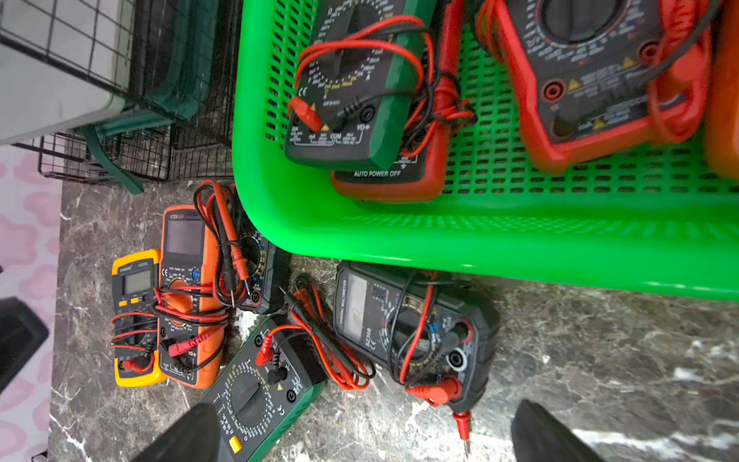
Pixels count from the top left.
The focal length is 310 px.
**Say which is more distant from the camera: pixel (20, 231) or pixel (336, 444).
[A] pixel (20, 231) [B] pixel (336, 444)**
[A] pixel (20, 231)

**How far is pixel (307, 316) from where the picture was taken?
[A] 12.0 centimetres [B] 26.2 centimetres [C] 57.0 centimetres**
[B] 26.2 centimetres

**So how far is pixel (433, 212) from pixel (336, 444)?
[A] 10.2 centimetres [B] 20.4 centimetres**
[B] 20.4 centimetres

**Distance from camera: which is greater, pixel (482, 401) or pixel (335, 438)?
[A] pixel (335, 438) [B] pixel (482, 401)**
[A] pixel (335, 438)

**Judging from the image, how far is pixel (219, 97) from pixel (335, 438)?
[A] 113.0 centimetres [B] 27.7 centimetres [C] 55.9 centimetres**
[B] 27.7 centimetres

**What's the distance to pixel (219, 97) from the camera position?
[A] 11.3 centimetres [B] 2.7 centimetres [C] 23.3 centimetres [D] 5.5 centimetres**
[C] 23.3 centimetres

